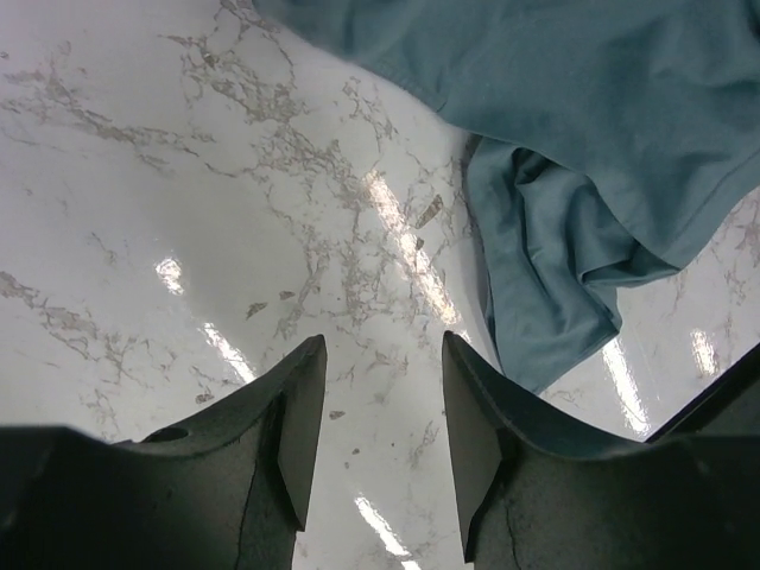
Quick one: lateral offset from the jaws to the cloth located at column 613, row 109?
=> Right 14.3cm
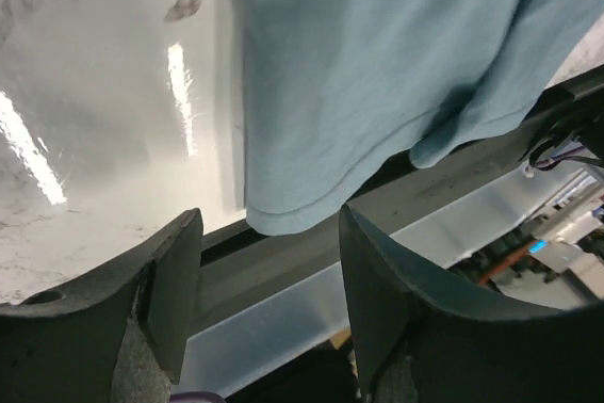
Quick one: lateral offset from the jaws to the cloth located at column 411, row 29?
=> Right 5.4cm
